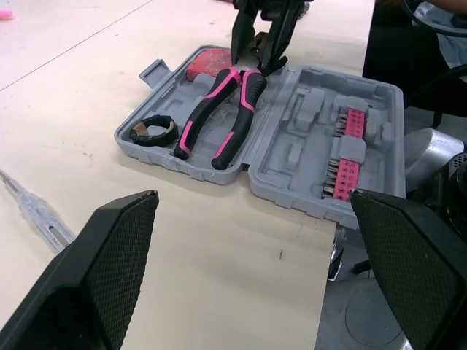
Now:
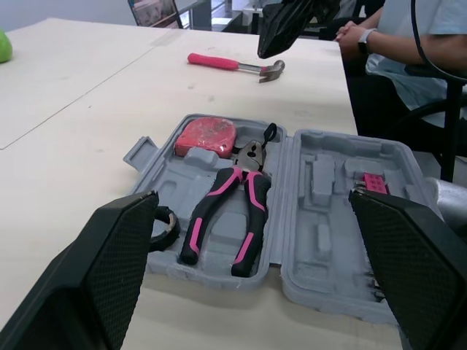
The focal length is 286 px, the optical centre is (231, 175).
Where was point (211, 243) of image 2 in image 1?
[202, 149]
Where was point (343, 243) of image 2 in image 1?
[311, 160]
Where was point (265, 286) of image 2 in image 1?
[239, 184]
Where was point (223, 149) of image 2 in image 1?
hidden
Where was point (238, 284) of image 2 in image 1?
[213, 173]
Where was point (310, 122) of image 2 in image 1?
[318, 62]
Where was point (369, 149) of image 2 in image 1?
[364, 90]
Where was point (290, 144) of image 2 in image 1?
[289, 77]
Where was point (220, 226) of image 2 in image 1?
[211, 136]
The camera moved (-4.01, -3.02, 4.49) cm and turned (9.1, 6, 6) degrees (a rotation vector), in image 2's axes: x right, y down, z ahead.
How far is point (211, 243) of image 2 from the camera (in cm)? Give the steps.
Match in image 1: (202, 149)
Lens distortion: small
Corrected for the turn = (202, 149) rotated by (-9.1, -6, -6) degrees = (171, 199)
Shift in y = 199 - 243 = -44 px
Pixels from centre = 199 - 175 = 24 px
Depth = (focal length * move down - pixels from centre * move ahead) / shift = (286 * (-3.02) - 24 * 4.49) / (-44) = (-863.72 - 107.76) / (-44) = -971.48 / (-44) = 22.1 cm
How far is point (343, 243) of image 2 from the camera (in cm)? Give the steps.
Match in image 1: (311, 160)
Lens distortion: small
Corrected for the turn = (311, 160) rotated by (-9.1, -6, -6) degrees = (280, 199)
Shift in x = 280 - 343 = -63 px
Pixels from centre = 280 - 231 = 49 px
Depth = (focal length * move right - pixels from centre * move ahead) / shift = (286 * (-4.01) - 49 * 4.49) / (-63) = (-1146.86 - 220.01) / (-63) = -1366.87 / (-63) = 21.7 cm
